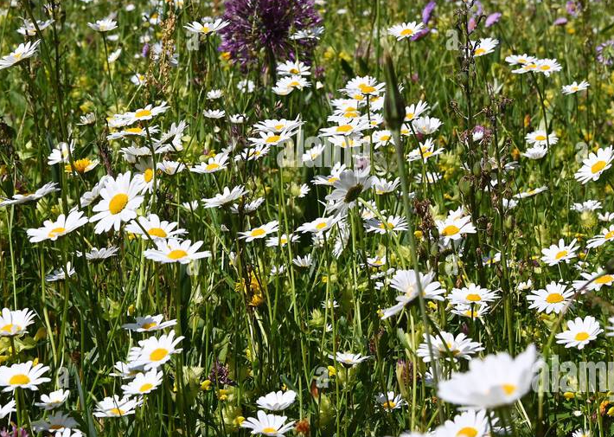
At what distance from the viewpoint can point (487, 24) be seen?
3.87 m

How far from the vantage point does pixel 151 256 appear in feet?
4.80

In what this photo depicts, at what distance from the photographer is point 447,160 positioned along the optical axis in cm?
201

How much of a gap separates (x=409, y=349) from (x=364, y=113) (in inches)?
37.8

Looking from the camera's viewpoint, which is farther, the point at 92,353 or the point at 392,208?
the point at 392,208

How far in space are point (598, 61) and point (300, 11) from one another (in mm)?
1215

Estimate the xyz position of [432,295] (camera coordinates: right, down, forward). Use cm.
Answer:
(20, 12, 142)

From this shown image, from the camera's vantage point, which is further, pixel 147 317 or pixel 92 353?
pixel 92 353

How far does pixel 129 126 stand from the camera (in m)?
2.19

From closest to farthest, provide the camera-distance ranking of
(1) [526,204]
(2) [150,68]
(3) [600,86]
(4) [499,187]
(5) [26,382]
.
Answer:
(5) [26,382] → (4) [499,187] → (2) [150,68] → (1) [526,204] → (3) [600,86]

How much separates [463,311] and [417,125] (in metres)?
0.67

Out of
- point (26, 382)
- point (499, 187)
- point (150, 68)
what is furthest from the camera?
point (150, 68)

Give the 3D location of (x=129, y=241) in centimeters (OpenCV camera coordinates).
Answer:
(-43, 6, 211)

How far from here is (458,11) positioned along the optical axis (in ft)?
6.72

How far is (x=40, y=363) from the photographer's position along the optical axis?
5.54 feet

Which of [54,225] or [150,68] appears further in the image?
[150,68]

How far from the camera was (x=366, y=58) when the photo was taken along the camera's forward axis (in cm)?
282

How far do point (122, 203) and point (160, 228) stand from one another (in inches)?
4.3

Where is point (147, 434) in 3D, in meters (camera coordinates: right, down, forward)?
(-0.26, 0.35, 1.45)

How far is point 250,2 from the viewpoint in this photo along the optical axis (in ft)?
10.0

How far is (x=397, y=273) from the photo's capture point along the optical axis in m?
1.50

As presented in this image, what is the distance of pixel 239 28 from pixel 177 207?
119cm

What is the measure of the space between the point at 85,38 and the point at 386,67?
3159 mm
